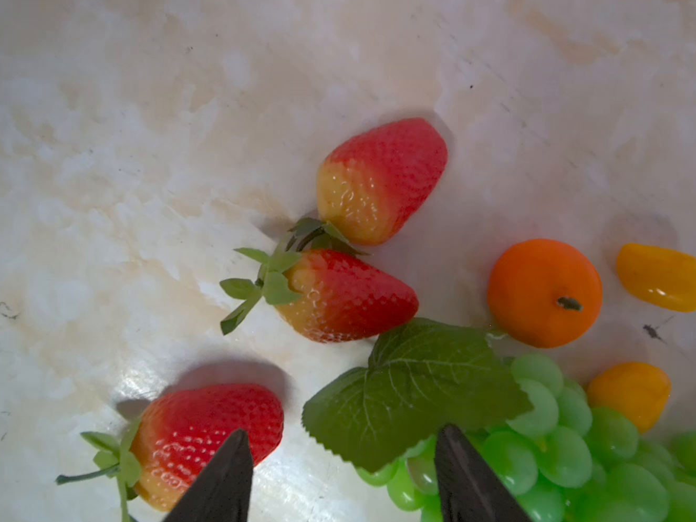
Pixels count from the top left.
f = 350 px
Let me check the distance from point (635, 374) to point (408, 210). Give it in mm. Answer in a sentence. The distance separating point (635, 374) and point (408, 210) is roughly 125 millimetres.
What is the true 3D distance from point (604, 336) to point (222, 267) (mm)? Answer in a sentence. The actual distance between point (604, 336) and point (222, 267) is close to 184 millimetres.
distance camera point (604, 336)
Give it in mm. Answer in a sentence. The range from the camera to point (604, 336) is 173 millimetres.
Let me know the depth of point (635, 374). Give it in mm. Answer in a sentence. The z-distance from the camera to point (635, 374) is 159 millimetres.
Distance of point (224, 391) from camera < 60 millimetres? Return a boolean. False
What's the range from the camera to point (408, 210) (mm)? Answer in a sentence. As far as I can tell, point (408, 210) is 139 millimetres from the camera.
